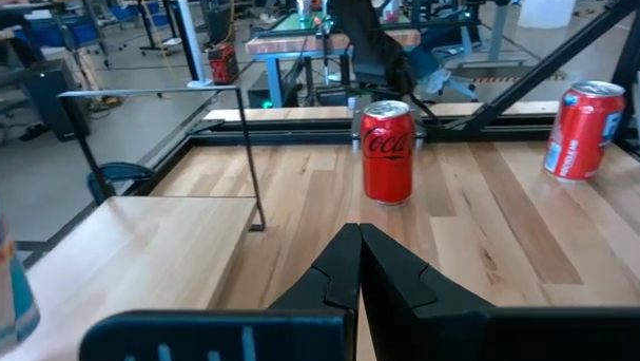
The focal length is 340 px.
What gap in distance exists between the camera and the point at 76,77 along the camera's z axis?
3.652 m

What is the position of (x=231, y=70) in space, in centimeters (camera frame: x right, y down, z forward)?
(-99.9, -124.4, 387.4)

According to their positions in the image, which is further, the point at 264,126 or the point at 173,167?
the point at 264,126

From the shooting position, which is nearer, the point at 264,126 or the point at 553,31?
the point at 264,126

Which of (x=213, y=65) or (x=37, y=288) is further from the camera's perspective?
(x=213, y=65)

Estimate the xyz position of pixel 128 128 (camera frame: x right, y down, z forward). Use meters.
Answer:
(-1.769, -0.482, 3.177)

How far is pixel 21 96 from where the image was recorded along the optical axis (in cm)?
334.8

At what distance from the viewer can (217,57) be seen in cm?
377.6

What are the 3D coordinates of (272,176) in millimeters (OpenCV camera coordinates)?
(-74, -6, 539)

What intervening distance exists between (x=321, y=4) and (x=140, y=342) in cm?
230.5

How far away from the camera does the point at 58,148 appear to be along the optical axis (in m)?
2.928

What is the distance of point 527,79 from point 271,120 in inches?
17.77

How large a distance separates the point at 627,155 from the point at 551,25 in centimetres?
543.6

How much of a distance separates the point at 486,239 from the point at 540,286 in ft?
0.244

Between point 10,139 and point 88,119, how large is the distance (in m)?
0.655

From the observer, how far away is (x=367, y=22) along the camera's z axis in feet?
1.483

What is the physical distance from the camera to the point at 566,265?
339 millimetres

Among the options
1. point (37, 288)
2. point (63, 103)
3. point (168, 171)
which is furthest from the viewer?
point (168, 171)

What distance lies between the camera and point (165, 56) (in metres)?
4.950

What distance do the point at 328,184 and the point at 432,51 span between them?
8.906 ft

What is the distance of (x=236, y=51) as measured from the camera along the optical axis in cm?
432.0

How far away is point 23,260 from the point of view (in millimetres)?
1746

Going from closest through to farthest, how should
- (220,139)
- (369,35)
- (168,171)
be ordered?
(369,35) < (168,171) < (220,139)
